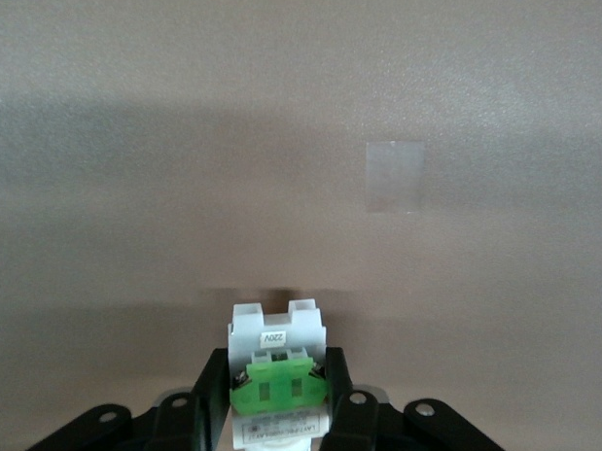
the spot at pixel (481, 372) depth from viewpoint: 7.1 in
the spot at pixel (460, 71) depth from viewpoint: 5.7 in
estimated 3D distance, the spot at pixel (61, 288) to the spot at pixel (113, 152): 2.5 in
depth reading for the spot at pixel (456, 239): 6.4 in
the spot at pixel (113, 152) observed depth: 5.7 in
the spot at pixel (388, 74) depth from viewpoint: 5.7 in
